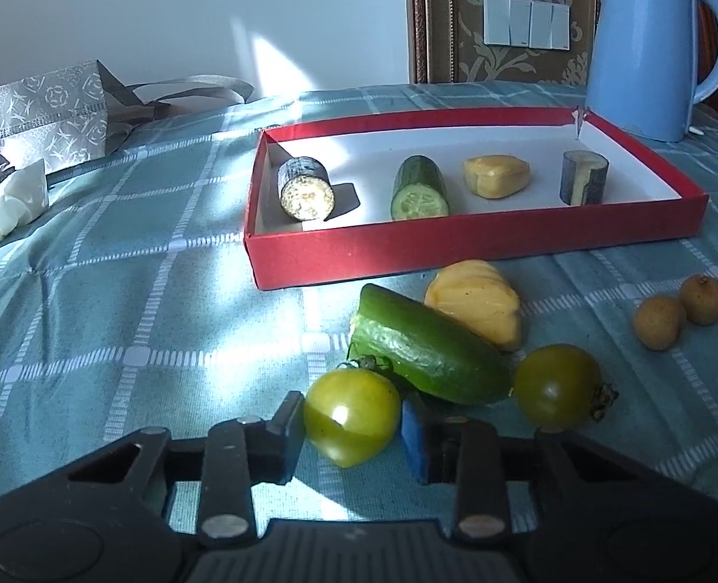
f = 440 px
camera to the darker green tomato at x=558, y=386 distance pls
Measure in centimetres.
14.1

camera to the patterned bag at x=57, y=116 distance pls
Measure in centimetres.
39.3

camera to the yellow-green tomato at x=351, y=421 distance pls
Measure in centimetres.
13.3

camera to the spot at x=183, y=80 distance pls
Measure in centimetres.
49.6

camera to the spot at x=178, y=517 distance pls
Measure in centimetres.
12.8

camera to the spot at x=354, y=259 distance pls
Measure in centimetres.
22.6

